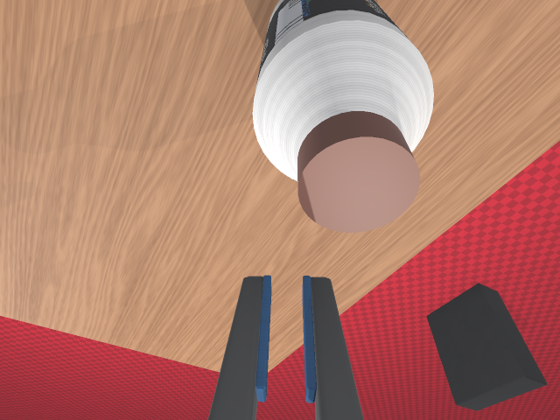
1. how much further forward from the jaw tips to the bottle located at x=343, y=110
In metres, please. Tell me briefly.
0.018 meters ahead.
2. Suppose you drive the end effector forward by 0.17 meters. Would you still come up short of the point at x=333, y=250?
no
3. lateral delta fingertips to the bottle located at x=343, y=110
In metres, please. Tell me briefly.
0.014 meters right, more or less.
4. Compute the distance along the gripper's forward axis from the finger tips to the point at x=262, y=113. In metres, please. Tell me briefly.
0.036 meters forward.
5. Still short of the point at x=462, y=115 after the jaws advance 0.24 meters straight ahead?
no
